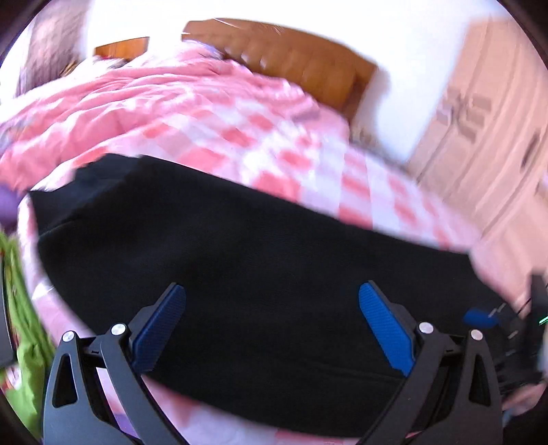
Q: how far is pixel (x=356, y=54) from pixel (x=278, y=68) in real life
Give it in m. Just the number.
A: 0.611
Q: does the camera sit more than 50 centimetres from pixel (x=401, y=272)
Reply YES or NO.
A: NO
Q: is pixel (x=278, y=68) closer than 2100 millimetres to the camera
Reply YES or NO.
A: YES
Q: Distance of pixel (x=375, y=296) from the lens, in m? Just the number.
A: 0.090
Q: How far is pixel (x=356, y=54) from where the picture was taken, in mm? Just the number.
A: 1086
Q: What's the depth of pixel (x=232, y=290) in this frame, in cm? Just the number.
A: 15.6
